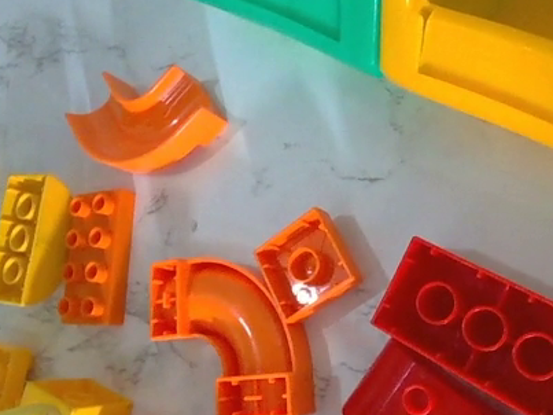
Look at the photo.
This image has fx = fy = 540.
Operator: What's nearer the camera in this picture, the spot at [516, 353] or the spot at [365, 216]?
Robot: Checking the spot at [516, 353] against the spot at [365, 216], the one with less depth is the spot at [516, 353].
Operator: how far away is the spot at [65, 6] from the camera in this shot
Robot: The depth of the spot at [65, 6] is 338 millimetres.
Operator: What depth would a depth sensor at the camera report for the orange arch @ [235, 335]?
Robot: From where the picture was taken, the orange arch @ [235, 335] is about 208 millimetres away.
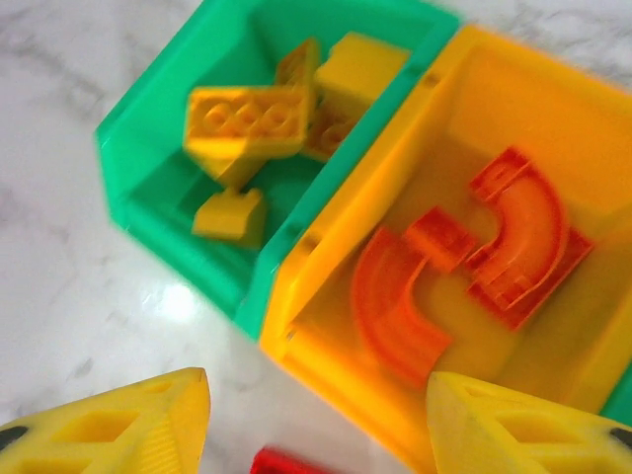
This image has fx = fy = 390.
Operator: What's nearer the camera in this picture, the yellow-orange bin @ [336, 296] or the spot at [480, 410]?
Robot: Checking the yellow-orange bin @ [336, 296] against the spot at [480, 410], the one with less depth is the spot at [480, 410].
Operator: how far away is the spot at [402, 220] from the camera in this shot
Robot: The depth of the spot at [402, 220] is 232 millimetres.
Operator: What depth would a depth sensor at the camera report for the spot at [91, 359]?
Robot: From where the picture was taken, the spot at [91, 359] is about 250 millimetres away.
